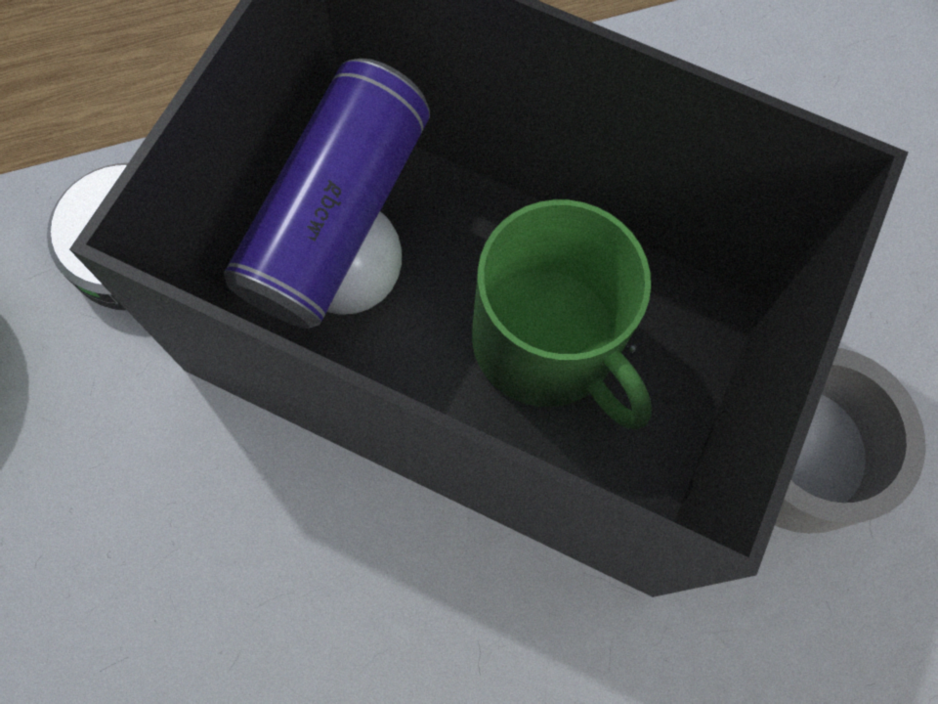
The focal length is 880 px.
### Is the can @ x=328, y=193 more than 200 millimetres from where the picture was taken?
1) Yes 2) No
1

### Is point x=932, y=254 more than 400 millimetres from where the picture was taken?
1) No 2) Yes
2

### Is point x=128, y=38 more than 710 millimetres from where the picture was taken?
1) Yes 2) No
1

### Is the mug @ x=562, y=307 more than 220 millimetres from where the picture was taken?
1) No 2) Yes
2

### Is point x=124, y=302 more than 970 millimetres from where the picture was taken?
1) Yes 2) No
2

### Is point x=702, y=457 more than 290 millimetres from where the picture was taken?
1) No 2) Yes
2

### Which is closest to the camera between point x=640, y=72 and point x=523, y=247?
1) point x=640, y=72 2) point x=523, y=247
1

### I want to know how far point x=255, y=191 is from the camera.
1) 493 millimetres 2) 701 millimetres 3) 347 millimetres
1

